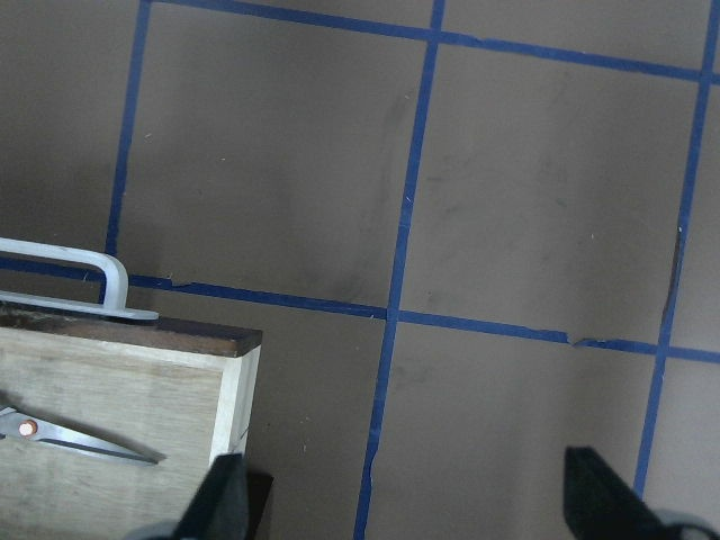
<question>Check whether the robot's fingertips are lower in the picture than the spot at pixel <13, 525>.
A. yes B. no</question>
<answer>B</answer>
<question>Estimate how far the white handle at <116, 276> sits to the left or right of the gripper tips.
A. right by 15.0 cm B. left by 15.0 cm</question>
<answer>B</answer>
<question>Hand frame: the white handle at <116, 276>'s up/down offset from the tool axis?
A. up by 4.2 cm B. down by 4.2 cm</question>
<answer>A</answer>
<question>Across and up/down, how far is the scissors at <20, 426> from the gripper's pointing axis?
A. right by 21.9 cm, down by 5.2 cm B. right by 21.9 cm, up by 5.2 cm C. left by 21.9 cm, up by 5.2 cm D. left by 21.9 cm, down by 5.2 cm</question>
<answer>D</answer>
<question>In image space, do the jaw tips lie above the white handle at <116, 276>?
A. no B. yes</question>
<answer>A</answer>
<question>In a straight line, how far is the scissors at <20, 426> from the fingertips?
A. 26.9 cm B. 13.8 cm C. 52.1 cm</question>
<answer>A</answer>
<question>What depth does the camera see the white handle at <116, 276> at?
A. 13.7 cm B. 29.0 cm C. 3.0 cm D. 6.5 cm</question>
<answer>B</answer>
